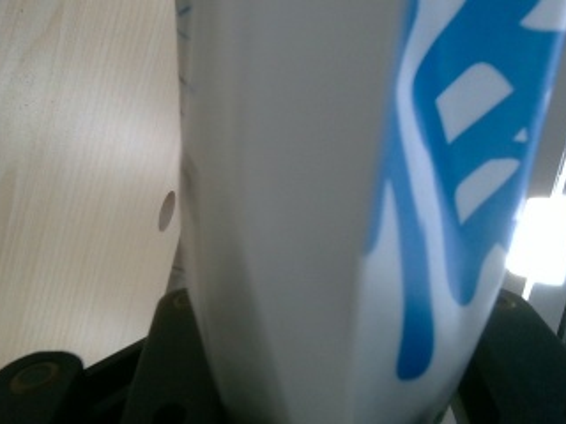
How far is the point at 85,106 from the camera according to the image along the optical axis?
9.22 inches

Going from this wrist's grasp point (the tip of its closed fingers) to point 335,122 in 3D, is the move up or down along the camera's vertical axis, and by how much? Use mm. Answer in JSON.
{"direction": "up", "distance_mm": 18}

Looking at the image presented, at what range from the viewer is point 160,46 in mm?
318

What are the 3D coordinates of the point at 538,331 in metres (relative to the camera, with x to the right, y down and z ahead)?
(0.048, 0.022, 0.071)

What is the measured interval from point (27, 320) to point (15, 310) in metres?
0.02

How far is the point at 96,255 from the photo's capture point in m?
0.30

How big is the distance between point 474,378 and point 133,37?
29.1 centimetres

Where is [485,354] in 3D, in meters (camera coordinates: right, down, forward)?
(0.035, 0.024, 0.066)

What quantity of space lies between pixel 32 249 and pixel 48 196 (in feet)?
0.10

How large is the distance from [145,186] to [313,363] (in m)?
0.34

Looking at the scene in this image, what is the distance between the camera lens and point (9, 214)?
0.632 ft

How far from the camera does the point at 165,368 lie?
6.5 centimetres

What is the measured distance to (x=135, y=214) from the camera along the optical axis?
35.6 cm

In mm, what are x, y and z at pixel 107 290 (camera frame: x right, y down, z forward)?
(-154, 69, 336)

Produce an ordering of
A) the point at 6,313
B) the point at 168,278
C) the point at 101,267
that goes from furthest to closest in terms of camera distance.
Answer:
the point at 168,278 → the point at 101,267 → the point at 6,313

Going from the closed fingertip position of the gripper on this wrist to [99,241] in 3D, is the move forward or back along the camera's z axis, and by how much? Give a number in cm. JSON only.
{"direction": "forward", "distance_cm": 18.5}

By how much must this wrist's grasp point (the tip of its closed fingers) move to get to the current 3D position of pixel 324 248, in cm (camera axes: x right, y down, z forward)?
(-0.4, -0.2, -6.1)

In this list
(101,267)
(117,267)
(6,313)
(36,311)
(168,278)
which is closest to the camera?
(6,313)

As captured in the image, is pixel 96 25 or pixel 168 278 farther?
pixel 168 278

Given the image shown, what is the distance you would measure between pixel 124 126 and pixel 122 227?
92 mm

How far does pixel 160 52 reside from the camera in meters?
0.32

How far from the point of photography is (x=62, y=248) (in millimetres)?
248

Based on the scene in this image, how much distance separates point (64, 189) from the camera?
0.23 meters

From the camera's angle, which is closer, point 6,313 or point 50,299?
point 6,313

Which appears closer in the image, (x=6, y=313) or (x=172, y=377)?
(x=172, y=377)

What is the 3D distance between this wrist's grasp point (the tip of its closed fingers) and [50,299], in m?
0.22

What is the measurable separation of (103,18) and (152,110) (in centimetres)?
11.0
